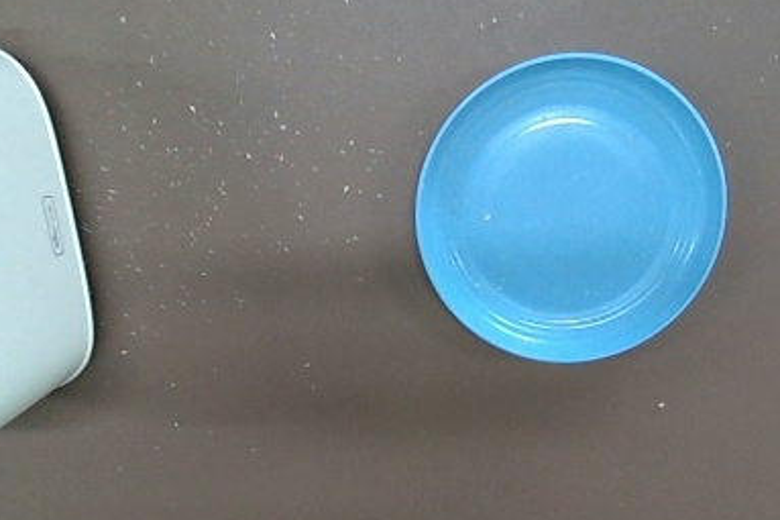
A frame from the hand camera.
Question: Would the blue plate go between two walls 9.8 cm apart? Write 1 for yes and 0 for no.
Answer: 0

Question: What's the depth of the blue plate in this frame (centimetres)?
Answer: Maybe 51.9 cm.

